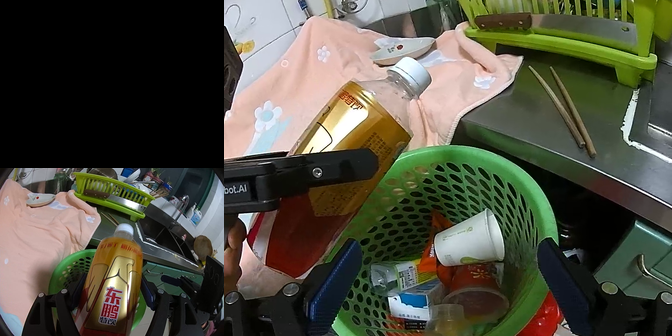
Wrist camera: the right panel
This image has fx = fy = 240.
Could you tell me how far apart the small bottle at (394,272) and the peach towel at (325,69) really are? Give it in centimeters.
I get 56.3 cm.
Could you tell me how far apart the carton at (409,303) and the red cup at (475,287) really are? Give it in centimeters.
I get 9.3 cm.
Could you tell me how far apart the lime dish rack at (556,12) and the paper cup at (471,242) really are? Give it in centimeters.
I get 38.5 cm.
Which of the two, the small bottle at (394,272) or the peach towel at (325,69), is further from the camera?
The peach towel is further away.
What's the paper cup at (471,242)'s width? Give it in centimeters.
About 6.2 cm.
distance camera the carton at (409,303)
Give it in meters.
Approximately 0.287 m.
